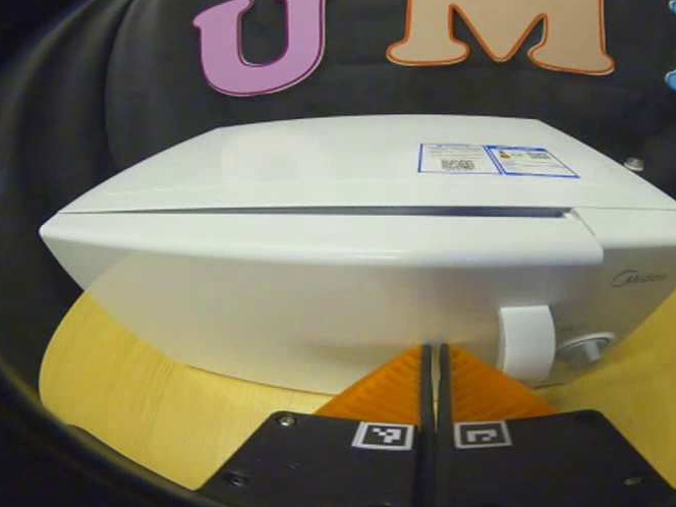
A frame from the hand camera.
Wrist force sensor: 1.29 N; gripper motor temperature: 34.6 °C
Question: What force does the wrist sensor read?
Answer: 1.29 N

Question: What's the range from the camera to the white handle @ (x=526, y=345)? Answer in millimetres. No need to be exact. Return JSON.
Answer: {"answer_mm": 106}

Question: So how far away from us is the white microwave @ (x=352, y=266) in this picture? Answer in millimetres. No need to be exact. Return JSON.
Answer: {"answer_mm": 107}

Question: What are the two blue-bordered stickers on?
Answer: They are on the top of the white appliance.

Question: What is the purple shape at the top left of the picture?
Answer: It is a purple letter that looks like a J.

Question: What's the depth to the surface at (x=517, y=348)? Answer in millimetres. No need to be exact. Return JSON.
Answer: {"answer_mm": 107}

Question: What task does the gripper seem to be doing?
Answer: It seems to be reaching toward the front of a microwave, perhaps to open or close its door.

